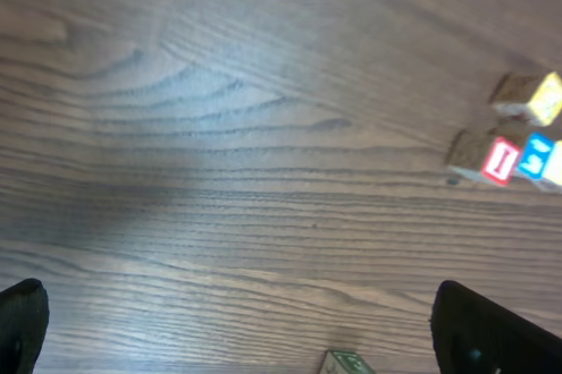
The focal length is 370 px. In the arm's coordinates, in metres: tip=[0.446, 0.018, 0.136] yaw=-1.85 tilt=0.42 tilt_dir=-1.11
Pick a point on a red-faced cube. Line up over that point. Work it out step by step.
Red-faced cube: at (484, 159)
Spot straight below the gripper: (162, 188)
Offset right in the picture: about 0.227 m
Offset up in the picture: about 0.014 m
Picture right, in the arm's axes = (cos(yaw), sin(yaw)) = (cos(-1.85), sin(-1.85)) = (-0.276, -0.961)
Picture up, in the arm's axes = (-sin(yaw), cos(yaw)) = (0.961, -0.276)
Move = offset right * picture right + offset up * picture up = 0.227 * (-0.276, -0.961) + 0.014 * (0.961, -0.276) = (-0.049, -0.222) m
New position = tip + move = (0.446, 0.018) + (-0.049, -0.222) = (0.397, -0.204) m
Length of the move = sqrt((-0.049)^2 + (-0.222)^2) = 0.227 m
Lined up already (within 0.02 m)? 0.227 >= 0.02, so no
